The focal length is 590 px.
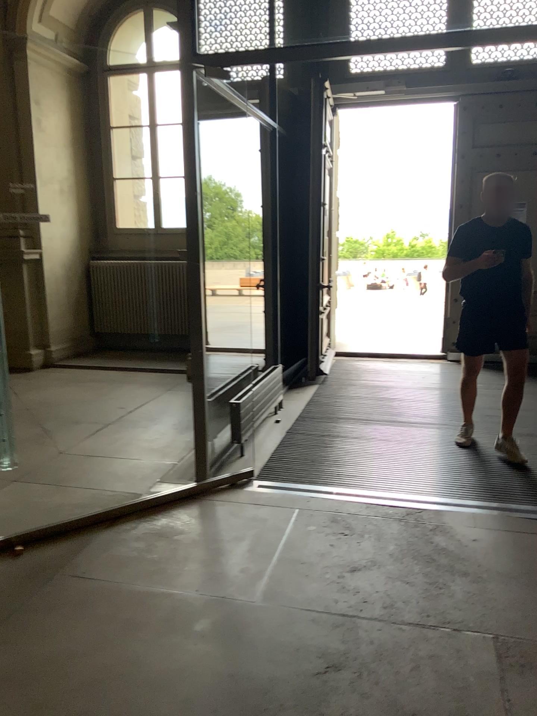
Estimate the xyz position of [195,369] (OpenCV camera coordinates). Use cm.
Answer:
(-42, 8, 338)

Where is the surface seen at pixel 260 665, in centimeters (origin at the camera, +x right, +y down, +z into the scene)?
(-3, 104, 200)

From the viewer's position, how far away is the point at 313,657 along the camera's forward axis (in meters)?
2.04

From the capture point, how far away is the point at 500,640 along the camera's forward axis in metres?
2.12

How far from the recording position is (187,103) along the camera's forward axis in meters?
3.15

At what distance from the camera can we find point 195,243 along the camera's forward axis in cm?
324

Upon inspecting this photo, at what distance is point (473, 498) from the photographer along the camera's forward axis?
3.26 meters

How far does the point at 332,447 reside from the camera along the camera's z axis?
4.07m

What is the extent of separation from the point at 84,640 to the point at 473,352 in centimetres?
292

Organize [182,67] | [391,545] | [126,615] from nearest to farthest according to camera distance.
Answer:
[126,615]
[391,545]
[182,67]

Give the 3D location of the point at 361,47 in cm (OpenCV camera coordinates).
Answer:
(45, -152, 292)

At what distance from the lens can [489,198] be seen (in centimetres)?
363

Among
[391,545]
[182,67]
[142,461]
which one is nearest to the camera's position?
[391,545]

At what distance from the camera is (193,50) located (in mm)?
3107

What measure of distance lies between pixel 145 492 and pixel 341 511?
113 cm

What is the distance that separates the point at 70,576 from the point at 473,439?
9.25 ft

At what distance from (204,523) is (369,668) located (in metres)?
1.25

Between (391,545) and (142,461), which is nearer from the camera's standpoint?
(391,545)

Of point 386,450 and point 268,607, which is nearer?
point 268,607

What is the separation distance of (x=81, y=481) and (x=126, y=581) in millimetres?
1175

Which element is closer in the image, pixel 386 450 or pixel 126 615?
pixel 126 615

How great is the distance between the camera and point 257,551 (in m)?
2.73

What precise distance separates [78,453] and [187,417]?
97 cm
